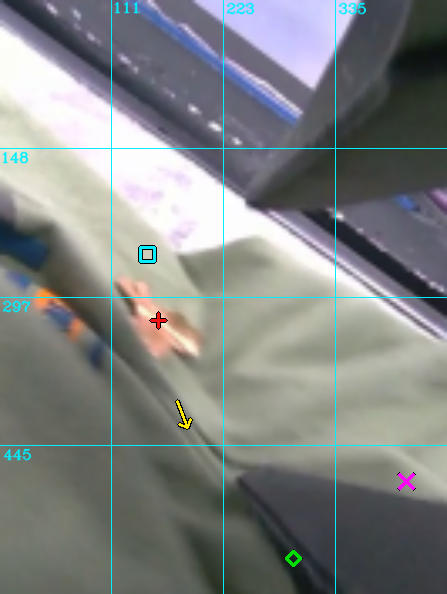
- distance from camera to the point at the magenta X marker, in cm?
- 17.9 centimeters
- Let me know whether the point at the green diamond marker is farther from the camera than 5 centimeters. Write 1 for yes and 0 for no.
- 1
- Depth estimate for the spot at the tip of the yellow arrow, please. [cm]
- 15.1 centimeters
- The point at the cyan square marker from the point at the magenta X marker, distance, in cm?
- 10.0 centimeters
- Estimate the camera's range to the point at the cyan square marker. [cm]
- 19.8 centimeters
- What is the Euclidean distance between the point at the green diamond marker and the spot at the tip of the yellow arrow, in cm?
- 4.9 centimeters
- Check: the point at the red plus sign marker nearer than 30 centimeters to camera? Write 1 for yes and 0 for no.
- 1
